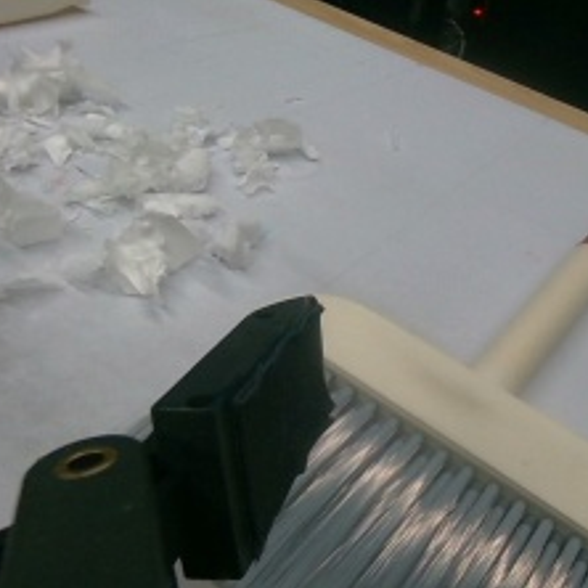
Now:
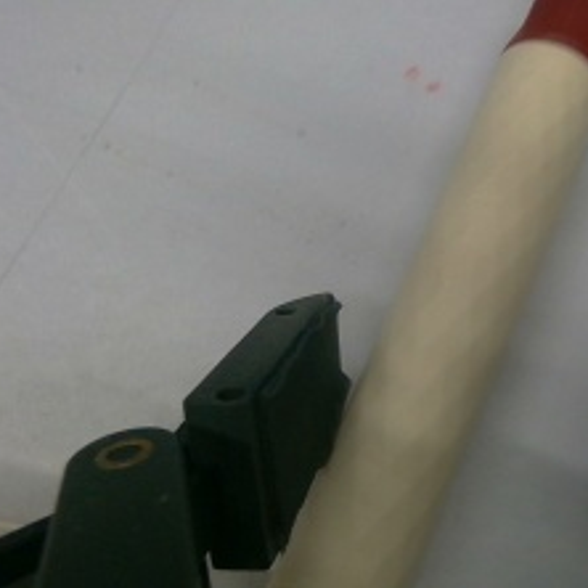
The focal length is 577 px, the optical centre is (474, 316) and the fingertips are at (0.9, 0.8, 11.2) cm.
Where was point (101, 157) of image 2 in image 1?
[396, 243]
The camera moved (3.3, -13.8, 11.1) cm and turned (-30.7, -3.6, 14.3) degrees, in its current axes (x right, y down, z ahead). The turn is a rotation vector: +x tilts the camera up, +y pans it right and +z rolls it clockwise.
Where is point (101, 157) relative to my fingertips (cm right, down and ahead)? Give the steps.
In image 1: (396, 243)
Lens distortion: small
Corrected for the turn = (396, 243) rotated by (30.7, 3.6, -14.3) degrees = (354, -101)
Parallax in y = -101 - 157 = -258 px
Pixels from centre = -101 - 316 = -417 px
Depth = (focal length · move down - pixels from centre · move ahead) / parallax = (577 · (-13.8) - (-417) · 11.1) / (-258) = (-7962.6 - (-4628.7)) / (-258) = -3333.9 / (-258) = 12.9 cm
Right of the camera = (x - centre x) · depth / focal length = (101 - 474) · 12.9 / 577 = -8.3 cm
Down from the camera = (y - centre y) · depth / focal length = (157 - 316) · 12.9 / 577 = -3.6 cm
From the fingertips = (right, down, depth) - fingertips = (-8.3, -3.6, 12.9) - (0.9, 0.8, 11.2) = (-9.2, -4.4, 1.7) cm
Would closing now pinch that exact spot? no
